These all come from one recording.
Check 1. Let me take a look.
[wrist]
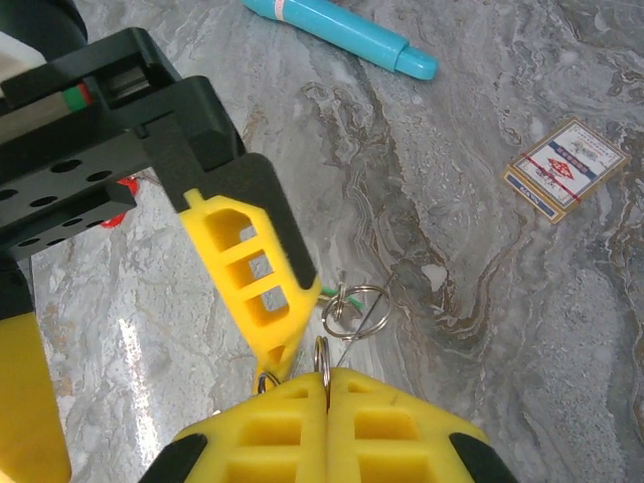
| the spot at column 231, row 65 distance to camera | 16 inches |
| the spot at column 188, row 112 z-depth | 4 inches |
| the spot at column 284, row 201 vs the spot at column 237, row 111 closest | the spot at column 284, row 201 |
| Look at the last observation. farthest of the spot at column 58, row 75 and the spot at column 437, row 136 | the spot at column 437, row 136 |
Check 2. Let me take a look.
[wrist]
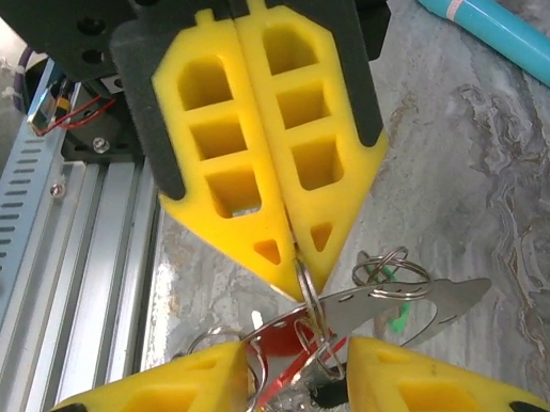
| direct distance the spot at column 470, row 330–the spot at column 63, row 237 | 12 inches |
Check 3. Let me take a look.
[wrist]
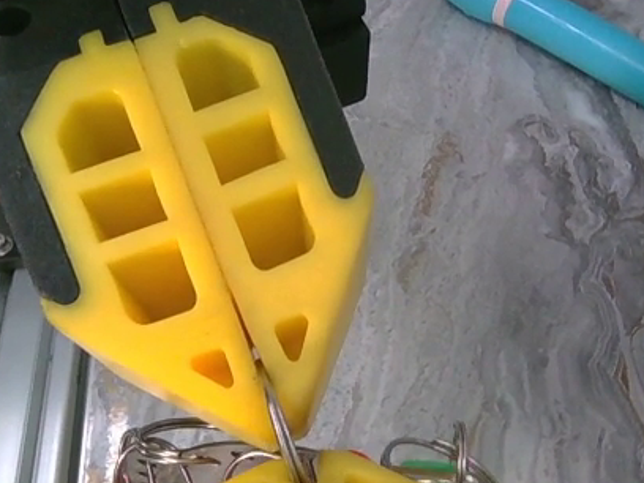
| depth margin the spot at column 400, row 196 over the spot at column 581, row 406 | 3 inches |
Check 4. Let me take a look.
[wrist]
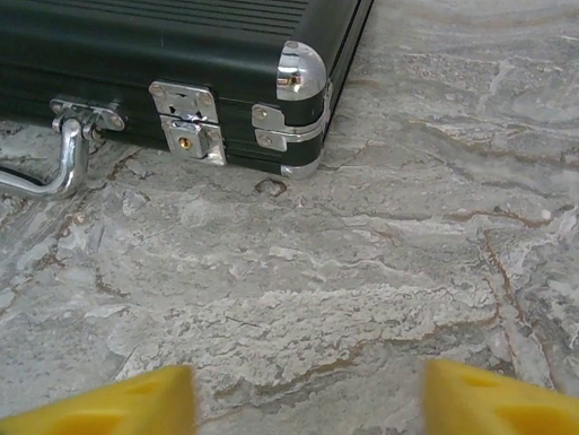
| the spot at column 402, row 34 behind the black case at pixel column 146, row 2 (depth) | 4 inches |
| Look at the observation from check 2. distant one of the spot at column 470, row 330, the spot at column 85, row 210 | the spot at column 85, row 210 |
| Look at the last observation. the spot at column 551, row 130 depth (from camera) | 9 inches |
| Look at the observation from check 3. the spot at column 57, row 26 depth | 4 inches |
